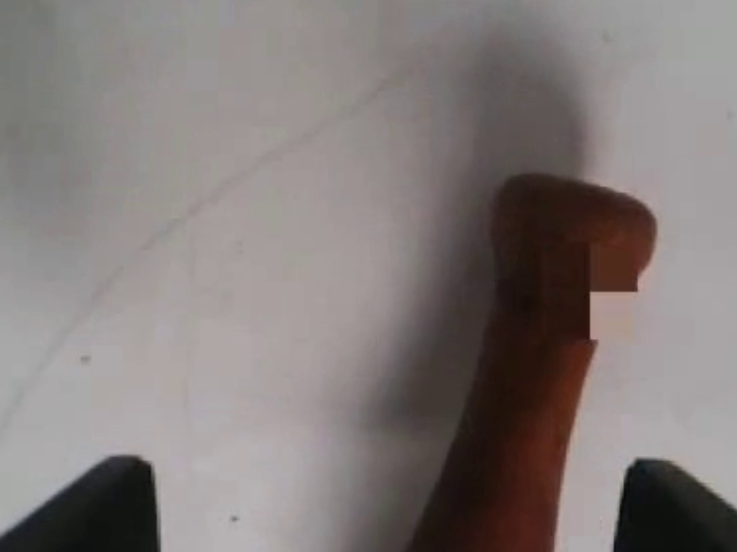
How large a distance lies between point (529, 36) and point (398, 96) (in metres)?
0.024

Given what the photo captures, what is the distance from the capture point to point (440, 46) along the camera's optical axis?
16.0 centimetres

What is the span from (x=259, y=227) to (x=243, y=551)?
0.180ft

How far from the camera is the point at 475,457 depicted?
14.7cm

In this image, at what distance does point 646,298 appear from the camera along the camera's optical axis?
167 mm

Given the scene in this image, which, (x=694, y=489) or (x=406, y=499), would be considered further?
(x=406, y=499)

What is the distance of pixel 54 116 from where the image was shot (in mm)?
156

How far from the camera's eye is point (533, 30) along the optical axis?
16.2 cm

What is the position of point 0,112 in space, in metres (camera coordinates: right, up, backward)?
(-0.057, 0.026, -0.155)

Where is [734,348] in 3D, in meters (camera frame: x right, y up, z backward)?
(0.063, -0.013, -0.170)

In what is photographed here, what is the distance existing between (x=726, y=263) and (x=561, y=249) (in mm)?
42

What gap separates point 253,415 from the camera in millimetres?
163

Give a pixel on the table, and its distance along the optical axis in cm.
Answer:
(40, 167), 15.7 cm

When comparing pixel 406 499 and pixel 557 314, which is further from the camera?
pixel 406 499

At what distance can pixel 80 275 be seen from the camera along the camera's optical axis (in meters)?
0.159

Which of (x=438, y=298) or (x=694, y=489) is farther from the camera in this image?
(x=438, y=298)

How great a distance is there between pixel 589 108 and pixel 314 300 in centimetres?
5.6

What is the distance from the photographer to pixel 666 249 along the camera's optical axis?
0.548ft
